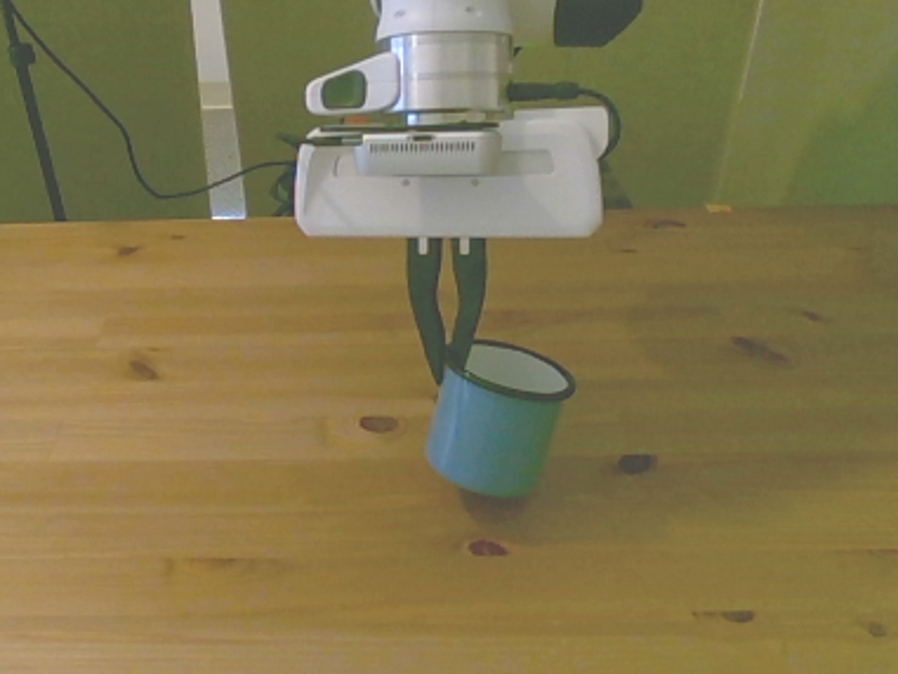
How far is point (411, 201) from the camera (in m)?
0.600
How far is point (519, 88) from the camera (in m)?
0.582
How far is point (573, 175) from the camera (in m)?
0.567
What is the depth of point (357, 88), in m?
0.584
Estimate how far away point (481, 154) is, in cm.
58.5
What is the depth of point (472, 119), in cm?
57.9
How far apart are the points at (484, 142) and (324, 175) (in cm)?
10.8
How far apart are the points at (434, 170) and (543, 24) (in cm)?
13.7
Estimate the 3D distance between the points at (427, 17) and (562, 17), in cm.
12.1
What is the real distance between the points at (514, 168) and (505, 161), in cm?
0.8
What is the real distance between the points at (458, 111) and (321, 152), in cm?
9.5
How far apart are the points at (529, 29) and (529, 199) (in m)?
0.138
